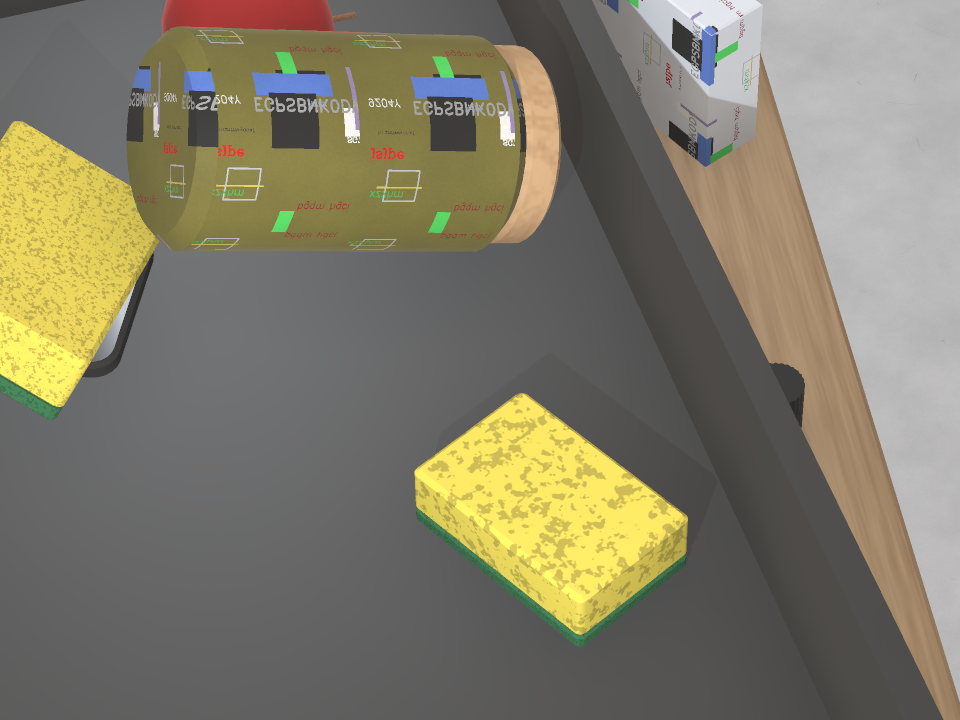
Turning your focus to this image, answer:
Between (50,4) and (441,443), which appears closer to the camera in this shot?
(441,443)

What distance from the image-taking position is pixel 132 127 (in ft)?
4.625

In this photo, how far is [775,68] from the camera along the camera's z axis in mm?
2422

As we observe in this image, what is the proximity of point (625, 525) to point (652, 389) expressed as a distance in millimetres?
94

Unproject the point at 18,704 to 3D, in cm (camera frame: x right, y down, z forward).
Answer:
(-16.2, 12.1, 131.6)

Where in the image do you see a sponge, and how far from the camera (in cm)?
(551, 518), 133.3 cm

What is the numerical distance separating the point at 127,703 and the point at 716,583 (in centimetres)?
21.5

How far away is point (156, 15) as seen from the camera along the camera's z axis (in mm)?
1553

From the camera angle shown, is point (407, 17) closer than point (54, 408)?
No

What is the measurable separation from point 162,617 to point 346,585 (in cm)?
6.7

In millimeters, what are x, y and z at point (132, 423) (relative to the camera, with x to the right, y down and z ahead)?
(-130, 24, 1403)

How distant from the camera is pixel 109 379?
141.8cm

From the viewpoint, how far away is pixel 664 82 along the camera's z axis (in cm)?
148.5

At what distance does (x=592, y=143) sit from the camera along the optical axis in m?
1.451

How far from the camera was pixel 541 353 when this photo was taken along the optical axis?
1424 millimetres

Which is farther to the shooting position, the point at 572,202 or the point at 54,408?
the point at 572,202

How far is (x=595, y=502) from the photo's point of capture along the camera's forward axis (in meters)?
1.338

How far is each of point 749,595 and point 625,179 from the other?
0.565 feet
